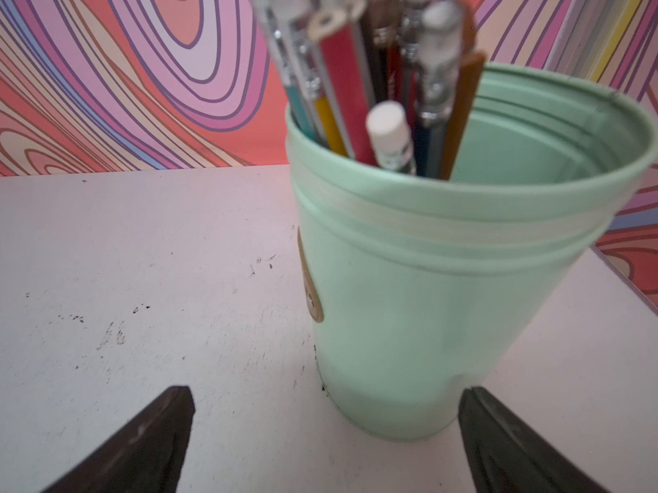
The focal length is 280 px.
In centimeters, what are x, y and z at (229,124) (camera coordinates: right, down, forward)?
(-14.2, -16.3, 39.5)

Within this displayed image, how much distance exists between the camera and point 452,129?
0.065 m

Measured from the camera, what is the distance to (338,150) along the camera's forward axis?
67mm

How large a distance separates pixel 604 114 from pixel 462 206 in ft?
0.253

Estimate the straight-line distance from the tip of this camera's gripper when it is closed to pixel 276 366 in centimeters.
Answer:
10.8

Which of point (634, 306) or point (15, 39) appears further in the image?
point (15, 39)

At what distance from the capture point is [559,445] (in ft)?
0.507

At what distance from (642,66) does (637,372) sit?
26.1 centimetres

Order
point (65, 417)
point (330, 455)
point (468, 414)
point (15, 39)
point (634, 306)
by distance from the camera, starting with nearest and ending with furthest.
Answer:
point (468, 414), point (330, 455), point (65, 417), point (634, 306), point (15, 39)

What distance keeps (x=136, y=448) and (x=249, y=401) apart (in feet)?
0.387

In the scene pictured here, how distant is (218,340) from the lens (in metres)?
0.209

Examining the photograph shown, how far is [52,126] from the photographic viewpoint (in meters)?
0.395

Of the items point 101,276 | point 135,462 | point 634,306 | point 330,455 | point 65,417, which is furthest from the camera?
point 101,276

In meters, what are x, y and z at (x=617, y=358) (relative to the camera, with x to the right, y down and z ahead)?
(0.195, 0.070, 0.185)

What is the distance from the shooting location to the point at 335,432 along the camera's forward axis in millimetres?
164

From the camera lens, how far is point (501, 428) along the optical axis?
0.240ft

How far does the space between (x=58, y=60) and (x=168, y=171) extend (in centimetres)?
16.7

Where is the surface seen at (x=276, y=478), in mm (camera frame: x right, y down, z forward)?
(-28, 118, 150)

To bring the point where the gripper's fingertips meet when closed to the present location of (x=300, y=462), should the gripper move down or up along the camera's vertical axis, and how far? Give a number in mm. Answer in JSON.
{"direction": "down", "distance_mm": 62}

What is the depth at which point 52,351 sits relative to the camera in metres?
0.208

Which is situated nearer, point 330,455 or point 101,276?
point 330,455

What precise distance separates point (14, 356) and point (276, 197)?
25.2cm

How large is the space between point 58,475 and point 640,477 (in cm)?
31.4

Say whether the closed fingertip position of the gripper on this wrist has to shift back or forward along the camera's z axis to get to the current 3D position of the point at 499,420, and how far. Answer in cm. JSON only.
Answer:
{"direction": "back", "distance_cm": 2.0}

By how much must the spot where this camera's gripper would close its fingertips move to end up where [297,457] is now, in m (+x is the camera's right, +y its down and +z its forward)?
(-0.019, 0.061, 0.061)

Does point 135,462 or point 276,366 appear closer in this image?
point 135,462

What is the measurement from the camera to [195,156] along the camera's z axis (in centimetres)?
41.9
